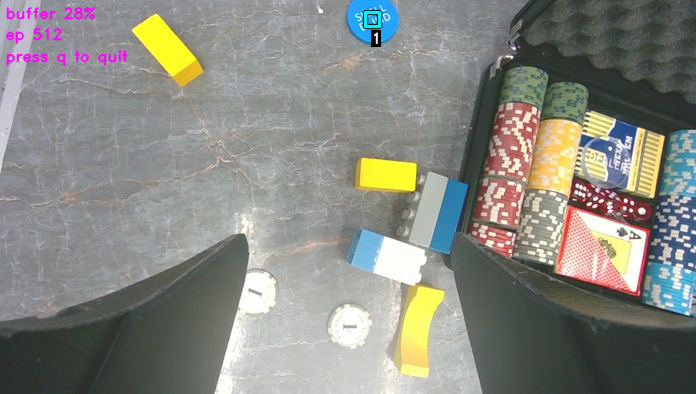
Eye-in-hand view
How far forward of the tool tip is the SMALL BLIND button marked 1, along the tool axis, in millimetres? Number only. 267
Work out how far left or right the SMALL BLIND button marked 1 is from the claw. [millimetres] right: 21
